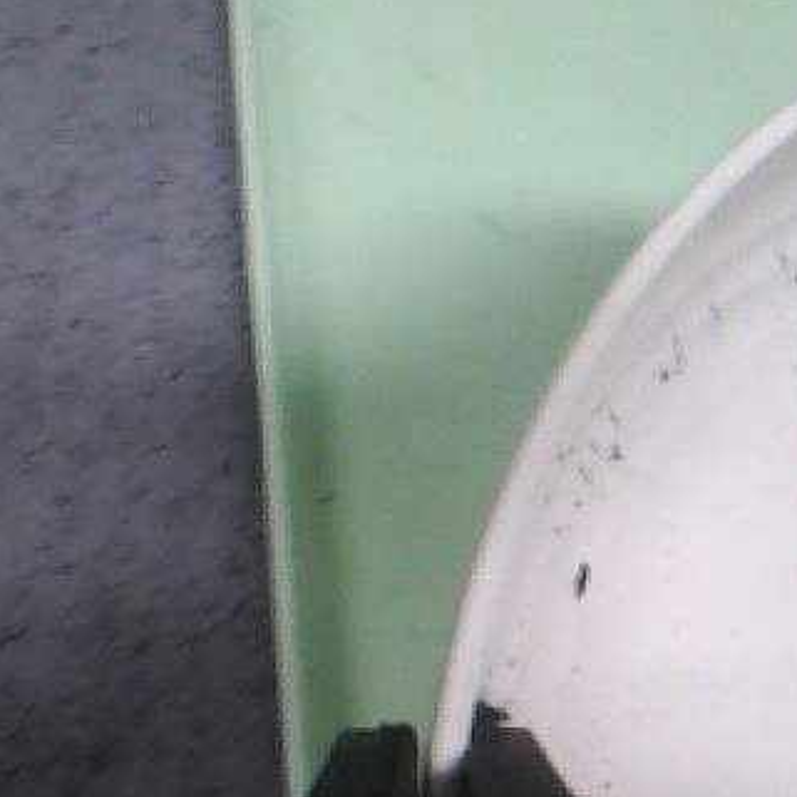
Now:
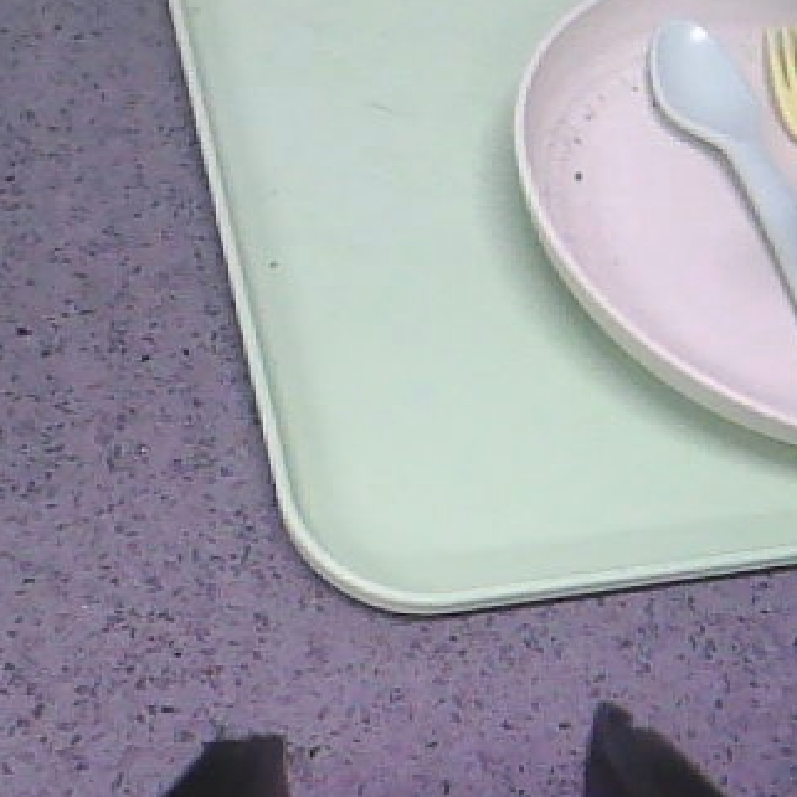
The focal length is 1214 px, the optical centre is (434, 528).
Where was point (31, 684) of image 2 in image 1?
out of view
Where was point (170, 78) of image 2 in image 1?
[204, 153]
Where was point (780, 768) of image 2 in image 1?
out of view
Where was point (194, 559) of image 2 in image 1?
out of view
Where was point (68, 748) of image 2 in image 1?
out of view
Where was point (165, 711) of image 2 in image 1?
out of view
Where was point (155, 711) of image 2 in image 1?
out of view
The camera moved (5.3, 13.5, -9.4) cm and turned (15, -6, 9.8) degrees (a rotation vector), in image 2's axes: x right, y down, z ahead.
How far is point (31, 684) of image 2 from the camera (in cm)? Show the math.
Same point in image 1: out of view, so can't triangulate
Depth ≈ 26.5 cm
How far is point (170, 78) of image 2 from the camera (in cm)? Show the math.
Same point in image 1: (204, 153)
Lens distortion: small
Without the rotation = (204, 153) rotated by (-15, 6, -9.8) degrees = (310, 515)
Shift in y = 515 − 78 = 437 px
Pixels from centre = 515 − 528 = -13 px
Depth = (focal length × move down − pixels from centre × move ahead) ÷ shift = (1214 × 13.5 − (-13) × (-9.4)) ÷ 437 = (16389 − 122.2) ÷ 437 = 16266.8 ÷ 437 = 37.2 cm
